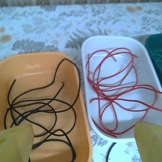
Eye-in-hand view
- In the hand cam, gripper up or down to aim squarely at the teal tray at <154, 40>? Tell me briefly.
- In the picture, up.
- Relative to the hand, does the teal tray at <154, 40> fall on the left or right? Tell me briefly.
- Right, as far as I can tell.
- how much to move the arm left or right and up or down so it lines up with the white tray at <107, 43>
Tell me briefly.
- Roughly 2.6 in to the right and 0.4 in up.
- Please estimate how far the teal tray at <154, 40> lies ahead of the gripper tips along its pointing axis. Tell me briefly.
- Approx. 12.1 in.
